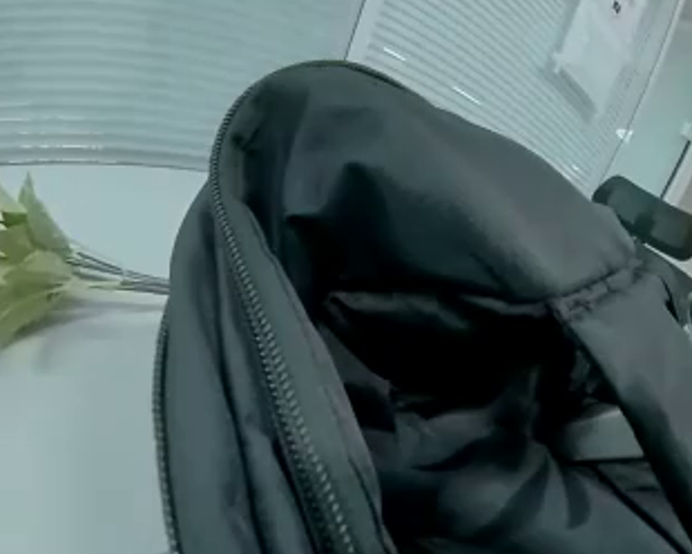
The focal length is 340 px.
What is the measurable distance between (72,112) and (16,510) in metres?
0.59

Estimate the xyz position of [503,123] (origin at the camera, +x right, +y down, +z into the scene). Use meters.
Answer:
(0.392, -0.400, 0.837)

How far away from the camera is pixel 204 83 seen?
515 millimetres

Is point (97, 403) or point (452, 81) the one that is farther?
point (452, 81)

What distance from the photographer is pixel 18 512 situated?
0.203 feet

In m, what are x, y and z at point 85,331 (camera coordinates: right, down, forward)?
(-0.137, 0.021, 0.149)

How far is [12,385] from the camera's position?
10.3 cm

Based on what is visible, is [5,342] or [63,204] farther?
[63,204]

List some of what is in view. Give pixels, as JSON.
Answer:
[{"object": "backpack", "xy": [333, 367]}]

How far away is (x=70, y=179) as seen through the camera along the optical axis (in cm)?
37.6

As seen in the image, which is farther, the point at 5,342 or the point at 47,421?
the point at 5,342

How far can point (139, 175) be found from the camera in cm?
45.5

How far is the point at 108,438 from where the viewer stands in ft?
0.33

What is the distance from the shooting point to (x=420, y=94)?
69.9 centimetres

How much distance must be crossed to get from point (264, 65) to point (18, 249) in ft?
1.79

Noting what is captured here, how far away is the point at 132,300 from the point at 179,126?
454 mm

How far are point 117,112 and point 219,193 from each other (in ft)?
1.71

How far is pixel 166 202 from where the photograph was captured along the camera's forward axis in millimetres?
374
